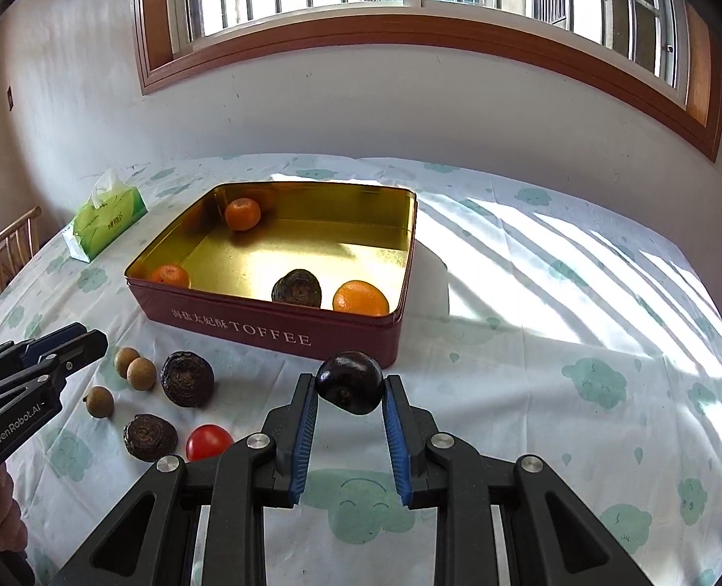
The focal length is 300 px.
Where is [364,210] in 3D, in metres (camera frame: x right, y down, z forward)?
(0.005, -0.088, 0.316)

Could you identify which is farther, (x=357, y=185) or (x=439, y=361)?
(x=357, y=185)

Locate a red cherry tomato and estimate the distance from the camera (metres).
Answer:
[209, 442], 0.134 metres

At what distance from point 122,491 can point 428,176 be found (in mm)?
511

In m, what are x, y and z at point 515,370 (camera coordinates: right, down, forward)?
(0.112, 0.055, 0.194)

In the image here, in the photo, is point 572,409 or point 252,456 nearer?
point 252,456

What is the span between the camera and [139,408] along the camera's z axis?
0.17 metres

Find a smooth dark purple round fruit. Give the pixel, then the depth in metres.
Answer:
(351, 381), 0.108 metres

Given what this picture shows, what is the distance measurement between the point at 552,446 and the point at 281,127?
29.23 inches

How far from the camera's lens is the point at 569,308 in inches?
9.33

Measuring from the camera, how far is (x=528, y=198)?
39.7 centimetres

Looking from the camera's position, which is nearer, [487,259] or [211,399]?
[211,399]

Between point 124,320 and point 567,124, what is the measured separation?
760 millimetres

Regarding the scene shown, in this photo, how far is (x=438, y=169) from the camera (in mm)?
447

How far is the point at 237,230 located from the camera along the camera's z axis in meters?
0.32

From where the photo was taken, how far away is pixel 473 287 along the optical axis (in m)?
0.26

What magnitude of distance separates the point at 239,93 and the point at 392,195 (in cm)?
57.4

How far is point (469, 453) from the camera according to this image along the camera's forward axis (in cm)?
7.0

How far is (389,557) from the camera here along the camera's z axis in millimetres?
111
